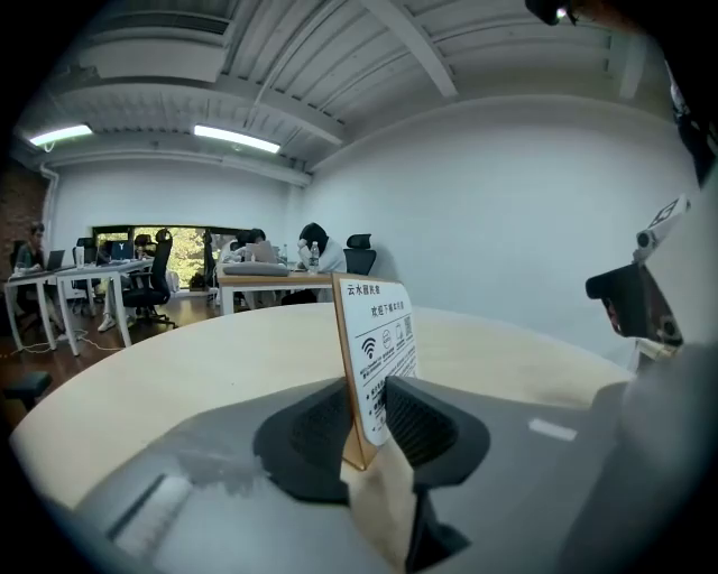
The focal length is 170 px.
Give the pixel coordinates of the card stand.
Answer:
(376, 338)

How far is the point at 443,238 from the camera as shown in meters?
1.358

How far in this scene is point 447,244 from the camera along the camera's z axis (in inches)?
52.88

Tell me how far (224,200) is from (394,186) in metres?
3.136

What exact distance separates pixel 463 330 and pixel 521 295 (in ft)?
3.474

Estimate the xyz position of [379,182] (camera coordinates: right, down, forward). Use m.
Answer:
(0.174, -1.260, 1.765)

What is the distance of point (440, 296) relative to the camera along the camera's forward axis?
1.419 meters

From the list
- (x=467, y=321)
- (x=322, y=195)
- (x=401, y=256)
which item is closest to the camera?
(x=467, y=321)

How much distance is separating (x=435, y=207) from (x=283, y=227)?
3.219 m

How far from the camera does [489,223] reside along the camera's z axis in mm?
1089

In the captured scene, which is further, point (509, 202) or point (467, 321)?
point (509, 202)

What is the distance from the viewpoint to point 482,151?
101.0 cm

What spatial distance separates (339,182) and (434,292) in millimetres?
2071

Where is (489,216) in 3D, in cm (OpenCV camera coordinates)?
(96.9, -57.4, 108.2)

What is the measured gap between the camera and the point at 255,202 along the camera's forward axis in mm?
2839

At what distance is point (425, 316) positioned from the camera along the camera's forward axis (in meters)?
0.480

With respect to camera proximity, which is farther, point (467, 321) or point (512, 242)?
point (512, 242)

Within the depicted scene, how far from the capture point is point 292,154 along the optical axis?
2.630 m
